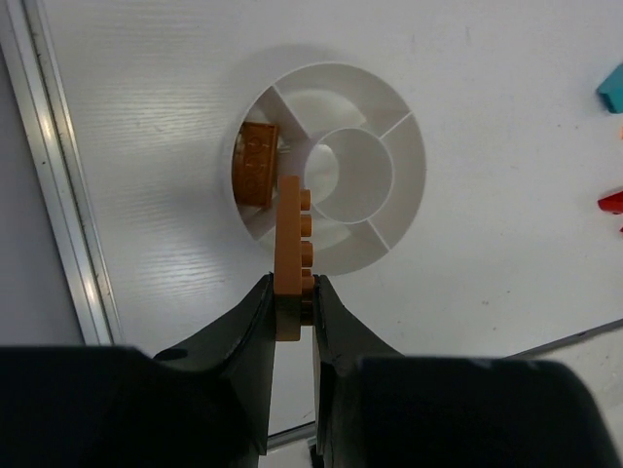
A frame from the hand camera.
- camera range to the point at (450, 108): 0.388 m.
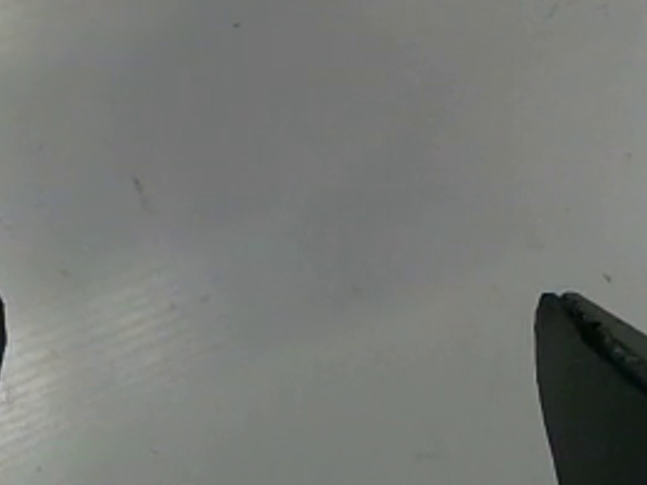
- camera range to the point at (645, 240): 0.385 m.
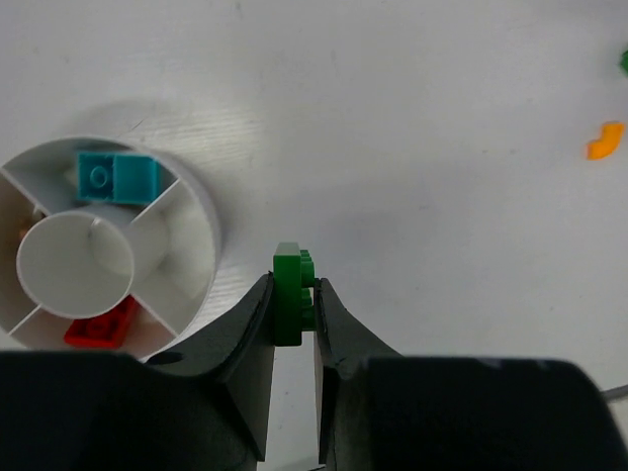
- camera range to the point at (274, 247): 0.354 m.
